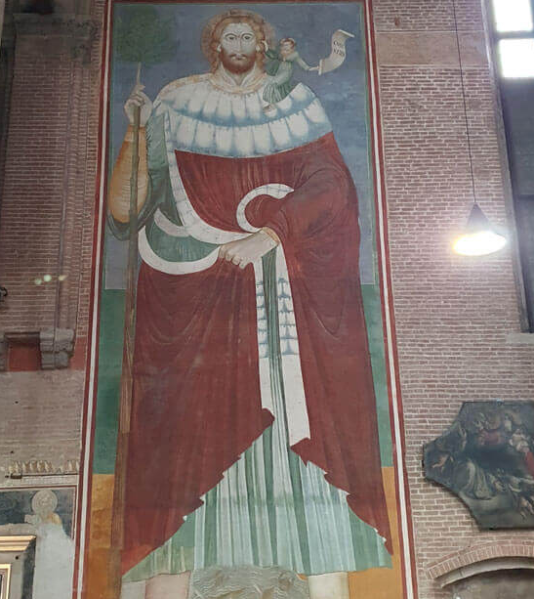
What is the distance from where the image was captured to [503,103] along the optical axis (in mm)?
11976

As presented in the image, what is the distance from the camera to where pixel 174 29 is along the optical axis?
39.2 ft

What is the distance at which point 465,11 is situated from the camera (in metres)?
12.2

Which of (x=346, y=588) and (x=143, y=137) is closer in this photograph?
(x=346, y=588)

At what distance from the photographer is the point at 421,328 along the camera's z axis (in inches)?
408

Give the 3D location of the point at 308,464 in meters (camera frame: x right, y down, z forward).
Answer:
(0.45, 1.81, 9.69)

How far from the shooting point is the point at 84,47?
38.1ft

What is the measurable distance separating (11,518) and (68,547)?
70 cm

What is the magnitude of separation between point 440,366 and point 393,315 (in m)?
0.81

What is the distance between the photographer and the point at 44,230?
34.8 feet

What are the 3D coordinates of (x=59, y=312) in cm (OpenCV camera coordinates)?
(-236, 15, 1012)

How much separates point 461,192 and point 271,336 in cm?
302

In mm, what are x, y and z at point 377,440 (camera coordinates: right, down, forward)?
(1224, 1559, 9810)

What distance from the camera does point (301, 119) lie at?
11.5 m

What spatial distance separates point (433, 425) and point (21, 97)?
6469 millimetres

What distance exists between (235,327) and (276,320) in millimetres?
485

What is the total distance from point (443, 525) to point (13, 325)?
5.25 metres

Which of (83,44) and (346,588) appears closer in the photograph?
(346,588)

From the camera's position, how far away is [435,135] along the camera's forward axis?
1141 centimetres

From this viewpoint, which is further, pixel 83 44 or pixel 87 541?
pixel 83 44

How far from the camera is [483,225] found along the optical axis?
8.34 m
